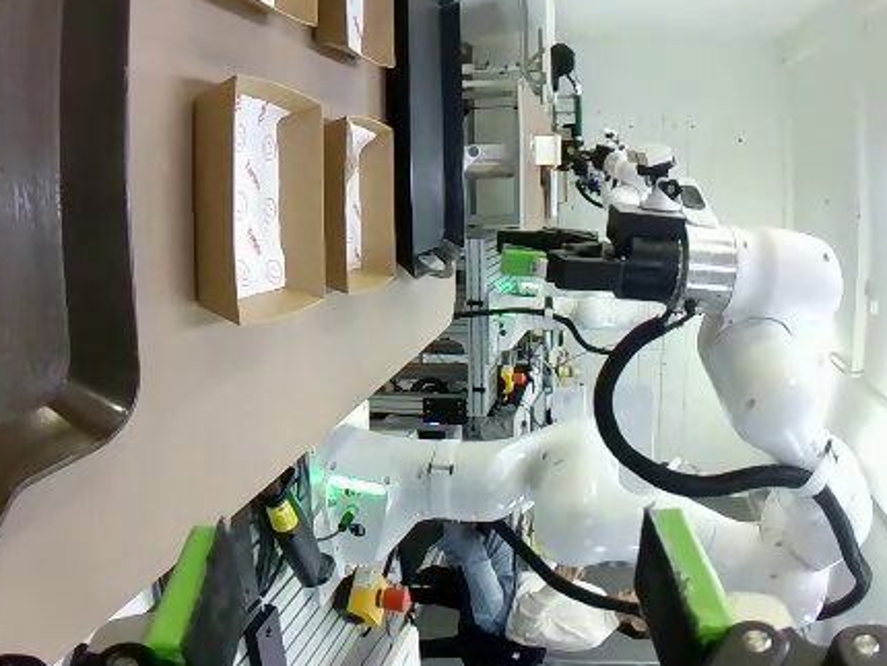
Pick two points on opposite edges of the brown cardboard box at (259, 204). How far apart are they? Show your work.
True span ≈ 15.8 cm
Edge pixels: (257, 79), (261, 320)
Span in the image = √((261 - 257)² + (320 - 79)²) = 241 px
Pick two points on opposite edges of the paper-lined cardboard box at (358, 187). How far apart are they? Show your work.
True span ≈ 15.5 cm
Edge pixels: (357, 118), (361, 291)
Span in the image = √((361 - 357)² + (291 - 118)²) = 173 px
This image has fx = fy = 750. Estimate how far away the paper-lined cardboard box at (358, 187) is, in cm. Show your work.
Distance from the camera = focal length · true span / span in the image = 750 · 15.5 / 173 = 67.2 cm
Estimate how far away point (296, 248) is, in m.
0.53
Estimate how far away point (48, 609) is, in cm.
28.1
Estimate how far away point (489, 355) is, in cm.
263.3
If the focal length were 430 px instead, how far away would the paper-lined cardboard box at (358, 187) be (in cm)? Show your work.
Distance from the camera = focal length · true span / span in the image = 430 · 15.5 / 173 = 38.5 cm
